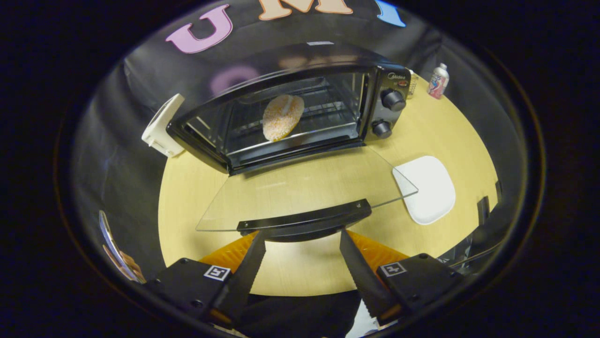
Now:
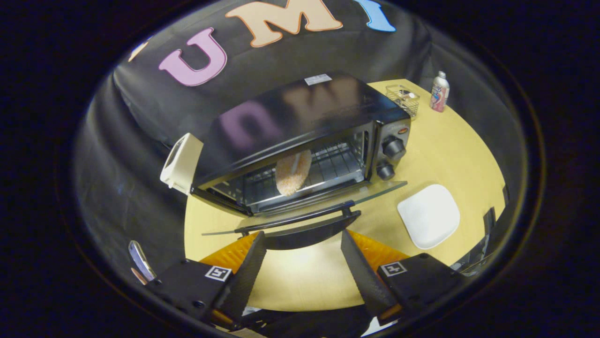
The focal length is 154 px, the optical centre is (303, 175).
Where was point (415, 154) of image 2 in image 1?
[410, 127]
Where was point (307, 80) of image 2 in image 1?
[309, 43]
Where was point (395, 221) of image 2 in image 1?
[389, 187]
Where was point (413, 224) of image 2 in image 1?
[409, 191]
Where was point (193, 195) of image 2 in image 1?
[170, 132]
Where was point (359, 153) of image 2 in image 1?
[356, 104]
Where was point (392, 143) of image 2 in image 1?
[391, 94]
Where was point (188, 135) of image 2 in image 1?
[177, 96]
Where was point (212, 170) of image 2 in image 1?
[197, 102]
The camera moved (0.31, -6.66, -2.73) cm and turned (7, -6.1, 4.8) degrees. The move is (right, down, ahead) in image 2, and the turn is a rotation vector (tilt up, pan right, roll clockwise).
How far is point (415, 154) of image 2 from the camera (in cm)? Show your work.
Same point in image 1: (410, 127)
Lens distortion: too large to triangulate
Estimated depth ≈ 31.7 cm
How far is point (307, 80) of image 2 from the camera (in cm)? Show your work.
Same point in image 1: (309, 43)
Lens distortion: too large to triangulate
Estimated depth ≈ 25.6 cm
